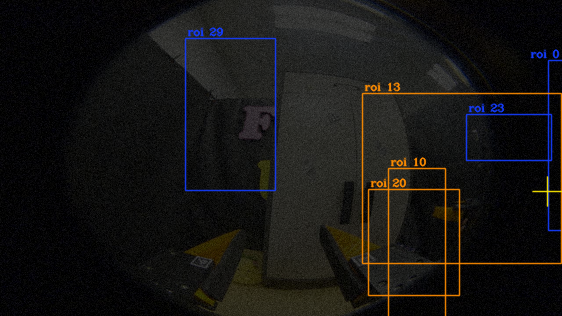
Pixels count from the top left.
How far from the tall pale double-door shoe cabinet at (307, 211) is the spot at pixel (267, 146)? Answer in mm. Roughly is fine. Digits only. 641
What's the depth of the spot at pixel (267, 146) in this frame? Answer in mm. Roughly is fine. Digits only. 942
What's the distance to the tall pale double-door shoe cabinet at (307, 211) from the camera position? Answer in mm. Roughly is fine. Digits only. 390
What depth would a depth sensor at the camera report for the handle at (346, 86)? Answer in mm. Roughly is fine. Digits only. 464
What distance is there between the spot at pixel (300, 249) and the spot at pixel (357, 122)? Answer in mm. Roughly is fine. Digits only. 527
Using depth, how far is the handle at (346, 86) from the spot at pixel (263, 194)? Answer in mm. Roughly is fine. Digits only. 824
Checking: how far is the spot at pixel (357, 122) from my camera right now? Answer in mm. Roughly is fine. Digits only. 423
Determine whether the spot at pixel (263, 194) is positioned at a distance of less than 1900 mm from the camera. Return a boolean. True
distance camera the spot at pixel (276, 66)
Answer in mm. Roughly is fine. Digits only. 1787
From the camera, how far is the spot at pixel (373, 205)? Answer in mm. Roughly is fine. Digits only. 367
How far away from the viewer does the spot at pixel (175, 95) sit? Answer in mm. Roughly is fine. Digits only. 644
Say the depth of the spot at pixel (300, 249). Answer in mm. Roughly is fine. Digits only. 372
